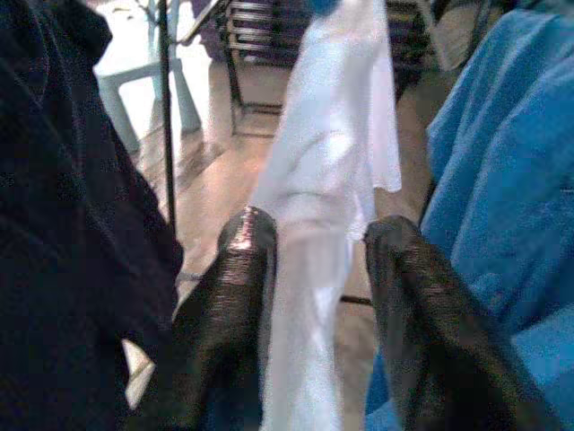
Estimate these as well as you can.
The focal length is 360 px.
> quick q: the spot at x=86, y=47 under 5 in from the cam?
no
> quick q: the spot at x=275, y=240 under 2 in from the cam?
no
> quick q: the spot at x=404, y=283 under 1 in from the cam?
no
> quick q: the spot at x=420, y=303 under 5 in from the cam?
yes
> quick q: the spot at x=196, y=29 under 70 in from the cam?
yes
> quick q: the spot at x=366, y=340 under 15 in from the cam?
no
